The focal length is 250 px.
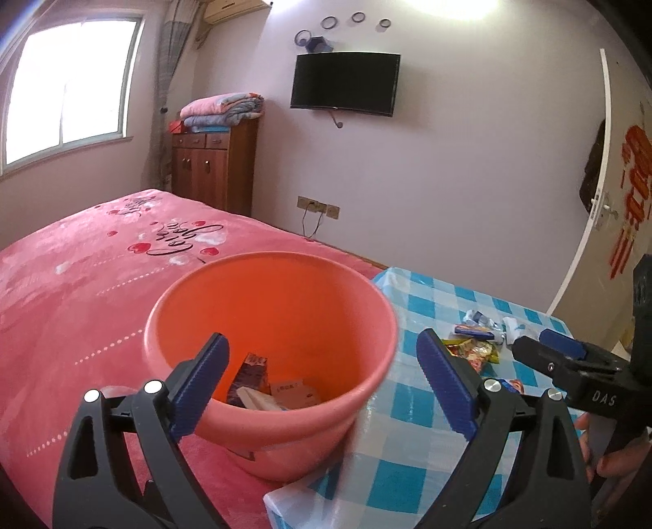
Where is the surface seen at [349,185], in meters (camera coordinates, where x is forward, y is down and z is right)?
(1.625, -0.539, 0.184)

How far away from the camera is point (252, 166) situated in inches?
75.28

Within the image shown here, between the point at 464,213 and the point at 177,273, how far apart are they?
1.482 m

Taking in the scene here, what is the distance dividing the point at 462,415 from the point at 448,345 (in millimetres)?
315

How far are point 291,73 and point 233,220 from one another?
137.0cm

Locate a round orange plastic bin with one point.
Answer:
[271,358]

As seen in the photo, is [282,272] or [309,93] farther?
[309,93]

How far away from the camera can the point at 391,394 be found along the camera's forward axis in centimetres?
26.8

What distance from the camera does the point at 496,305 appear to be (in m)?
0.485

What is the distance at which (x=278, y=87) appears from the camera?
1.549 m

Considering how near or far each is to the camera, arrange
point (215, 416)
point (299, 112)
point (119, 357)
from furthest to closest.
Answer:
point (299, 112)
point (119, 357)
point (215, 416)

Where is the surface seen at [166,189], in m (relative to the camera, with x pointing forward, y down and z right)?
(2.170, -0.803, -1.633)

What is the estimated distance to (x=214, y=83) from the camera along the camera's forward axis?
179.3cm

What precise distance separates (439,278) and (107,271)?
174.9 cm

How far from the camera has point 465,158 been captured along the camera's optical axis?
118.4 cm

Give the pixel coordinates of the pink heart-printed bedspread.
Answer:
[82, 285]

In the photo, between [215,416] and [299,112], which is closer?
[215,416]

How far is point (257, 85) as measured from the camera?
161.4 cm

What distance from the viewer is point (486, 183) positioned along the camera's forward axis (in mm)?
1174
